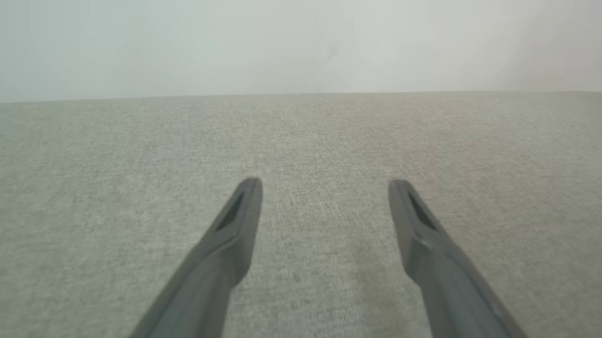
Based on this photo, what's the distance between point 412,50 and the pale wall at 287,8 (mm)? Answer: 214 mm
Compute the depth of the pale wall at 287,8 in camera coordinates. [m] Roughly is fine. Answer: 0.43 m
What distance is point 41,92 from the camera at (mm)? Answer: 404 mm
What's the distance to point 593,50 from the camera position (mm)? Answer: 603 mm
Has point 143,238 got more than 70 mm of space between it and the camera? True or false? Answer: true
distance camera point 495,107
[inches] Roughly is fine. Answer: 11 in
